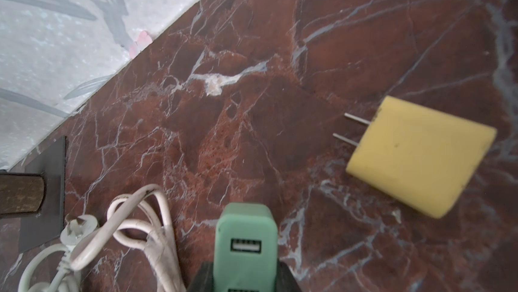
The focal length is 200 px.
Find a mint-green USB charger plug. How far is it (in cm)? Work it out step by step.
Position in the image: (247, 231)
Edges: (213, 262), (276, 266)
Size in the image = √((276 - 213)² + (266 - 262)²) = 63 px
Physical size ≈ 2.5 cm
Depth = focal length · physical size / size in the image = 200 · 2.5 / 63 = 7.9 cm
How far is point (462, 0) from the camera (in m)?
0.114
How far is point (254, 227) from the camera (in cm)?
8.1
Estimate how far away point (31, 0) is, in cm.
22.0
